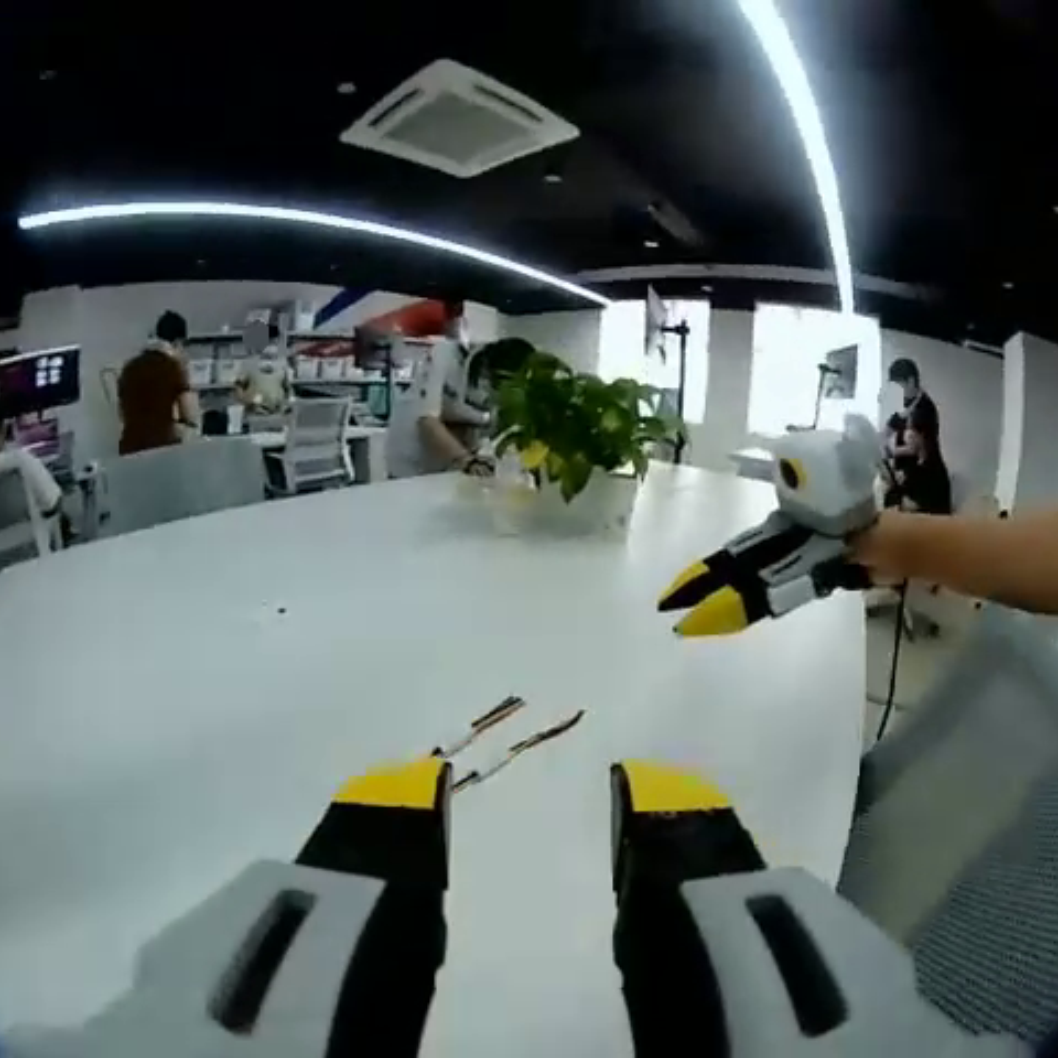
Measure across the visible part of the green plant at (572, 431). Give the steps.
Actual size ≈ 30.7 cm
Edges: (496, 408), (650, 456)
Size in pixels = √((650 − 496)² + (456 − 408)²) = 161 px
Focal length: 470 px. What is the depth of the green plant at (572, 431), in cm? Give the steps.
Depth = focal length × actual size / size in pixels = 470 × 30.7 / 161 = 89.6 cm
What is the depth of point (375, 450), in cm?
327.8
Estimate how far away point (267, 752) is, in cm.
28.6
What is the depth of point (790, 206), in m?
2.66
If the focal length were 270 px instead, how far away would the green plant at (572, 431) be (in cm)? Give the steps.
Depth = focal length × actual size / size in pixels = 270 × 30.7 / 161 = 51.5 cm
